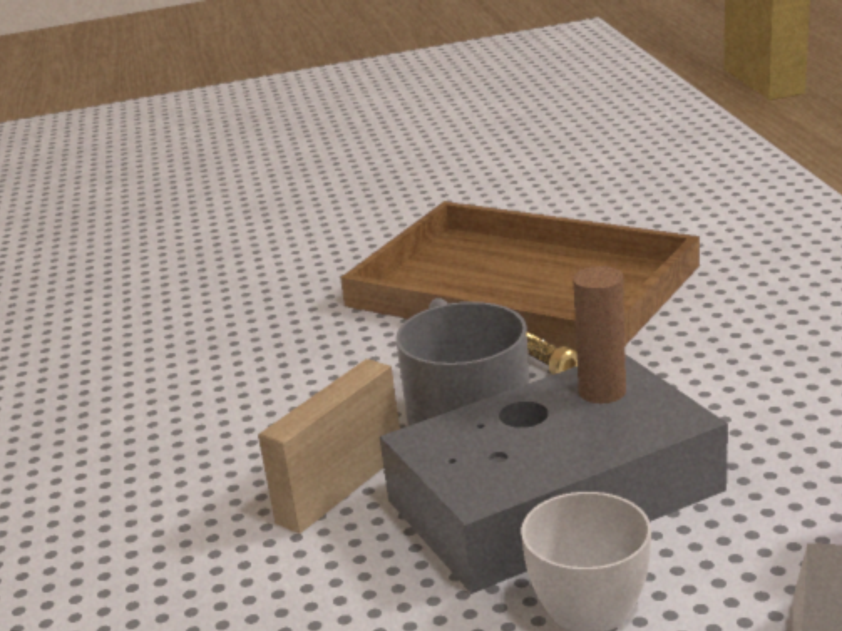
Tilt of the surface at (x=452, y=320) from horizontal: 90°
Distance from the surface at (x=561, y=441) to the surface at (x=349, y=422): 4.4 inches
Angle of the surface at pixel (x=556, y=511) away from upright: 2°
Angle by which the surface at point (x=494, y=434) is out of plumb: 90°
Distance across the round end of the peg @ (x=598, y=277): 1.0 inches
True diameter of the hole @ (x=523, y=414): 1.0 inches
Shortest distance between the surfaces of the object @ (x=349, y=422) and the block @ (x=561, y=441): 0.8 inches
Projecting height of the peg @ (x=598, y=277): 2.6 inches
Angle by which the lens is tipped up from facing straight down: 63°
